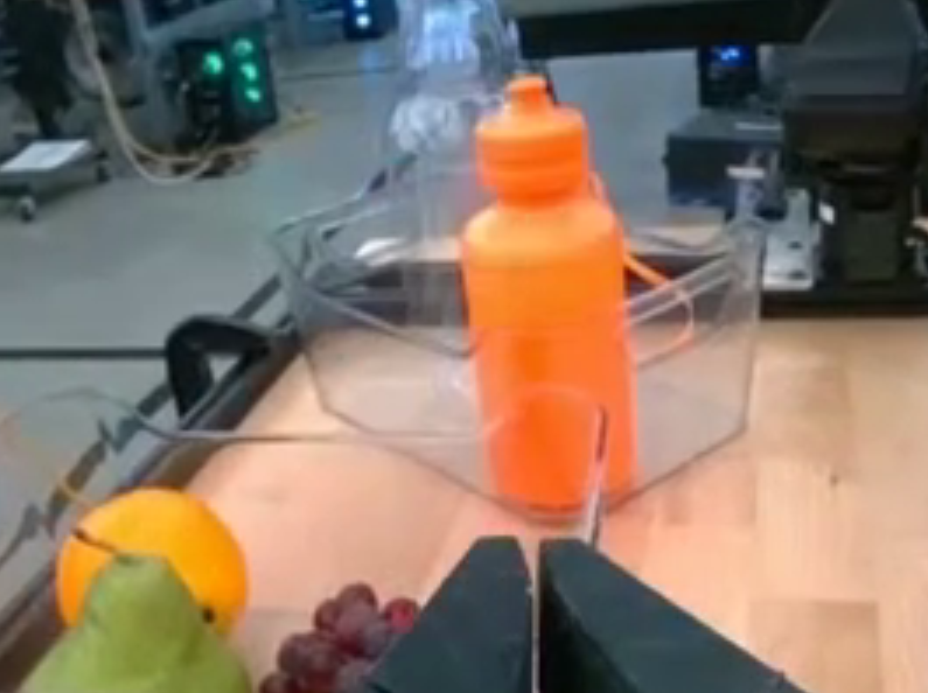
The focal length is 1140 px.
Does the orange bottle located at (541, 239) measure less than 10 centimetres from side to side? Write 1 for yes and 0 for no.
1
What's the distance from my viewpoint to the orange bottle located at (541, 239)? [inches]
19 inches
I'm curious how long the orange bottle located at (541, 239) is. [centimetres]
19 centimetres
